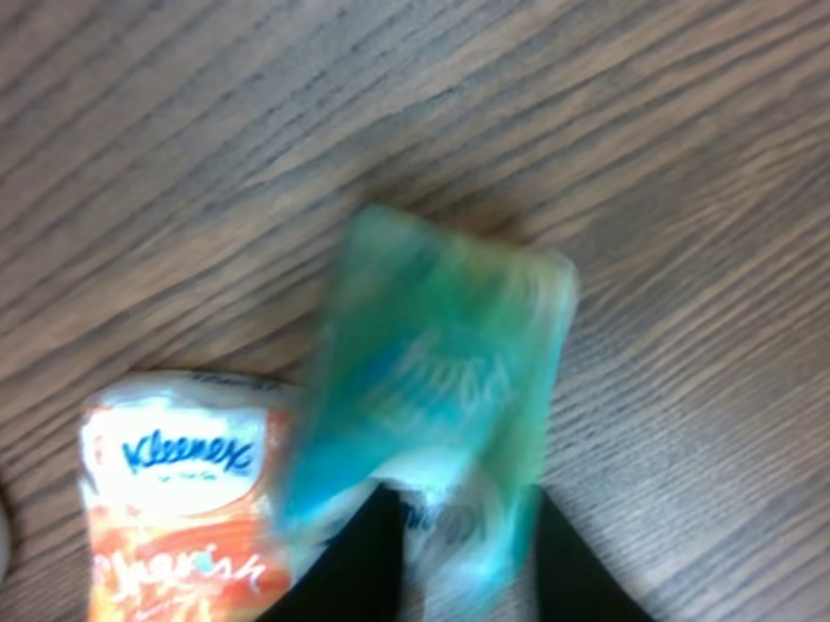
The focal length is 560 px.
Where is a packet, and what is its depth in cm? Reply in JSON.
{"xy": [182, 431], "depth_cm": 12.6}
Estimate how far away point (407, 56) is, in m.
0.14
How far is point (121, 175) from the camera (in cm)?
13.7
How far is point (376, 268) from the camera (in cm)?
13.7
